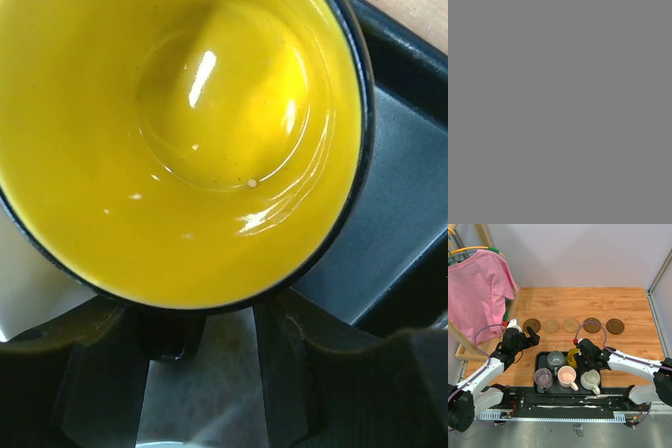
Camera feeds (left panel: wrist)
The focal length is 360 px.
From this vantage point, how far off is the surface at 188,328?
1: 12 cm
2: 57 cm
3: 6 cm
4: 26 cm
1
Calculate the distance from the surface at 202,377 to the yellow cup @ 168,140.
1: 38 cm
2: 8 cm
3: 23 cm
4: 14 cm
2
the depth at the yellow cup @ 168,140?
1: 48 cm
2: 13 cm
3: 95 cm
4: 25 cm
2
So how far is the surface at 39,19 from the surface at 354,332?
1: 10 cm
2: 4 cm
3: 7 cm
1
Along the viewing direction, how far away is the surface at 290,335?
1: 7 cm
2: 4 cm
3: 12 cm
1
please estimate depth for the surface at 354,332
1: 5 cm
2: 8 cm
2
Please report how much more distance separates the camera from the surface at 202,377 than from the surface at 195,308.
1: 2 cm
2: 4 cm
2
